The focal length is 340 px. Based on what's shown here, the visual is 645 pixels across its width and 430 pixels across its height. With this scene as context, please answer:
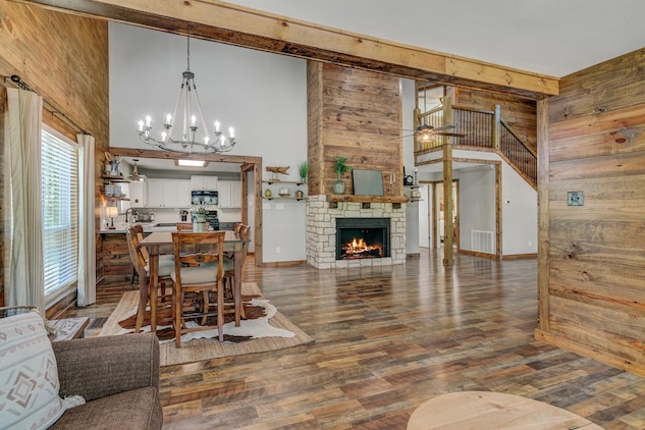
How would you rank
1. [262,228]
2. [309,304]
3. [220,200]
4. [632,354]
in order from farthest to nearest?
[220,200] > [262,228] > [309,304] > [632,354]

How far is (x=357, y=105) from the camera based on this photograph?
7.07 meters

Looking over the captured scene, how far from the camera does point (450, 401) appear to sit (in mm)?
1378

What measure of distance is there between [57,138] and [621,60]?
17.2ft

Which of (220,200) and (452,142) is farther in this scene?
(220,200)

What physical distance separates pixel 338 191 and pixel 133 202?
5.57 meters

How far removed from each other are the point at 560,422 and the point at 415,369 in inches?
52.2

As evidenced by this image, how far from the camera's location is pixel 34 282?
108 inches

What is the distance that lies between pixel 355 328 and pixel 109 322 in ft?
8.35

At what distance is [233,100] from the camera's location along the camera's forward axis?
22.4 feet

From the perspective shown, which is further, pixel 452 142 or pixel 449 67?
pixel 452 142

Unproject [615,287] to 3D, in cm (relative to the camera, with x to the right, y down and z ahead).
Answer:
(224, 56, 259)

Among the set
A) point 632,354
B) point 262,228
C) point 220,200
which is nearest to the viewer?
point 632,354

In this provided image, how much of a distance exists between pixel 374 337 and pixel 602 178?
2.27 meters

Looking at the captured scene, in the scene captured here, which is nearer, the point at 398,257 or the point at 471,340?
the point at 471,340

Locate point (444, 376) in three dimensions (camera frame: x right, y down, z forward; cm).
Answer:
(86, 113, 238)

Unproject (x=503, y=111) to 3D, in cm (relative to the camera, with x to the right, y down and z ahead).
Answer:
(498, -284, 930)

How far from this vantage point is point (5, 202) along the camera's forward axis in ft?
8.34

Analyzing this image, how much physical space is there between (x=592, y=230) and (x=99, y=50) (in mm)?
6909

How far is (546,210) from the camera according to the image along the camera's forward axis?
3.07 meters

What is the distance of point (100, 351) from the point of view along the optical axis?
140 centimetres

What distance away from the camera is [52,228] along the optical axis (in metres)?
3.68

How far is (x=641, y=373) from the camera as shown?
2.42m
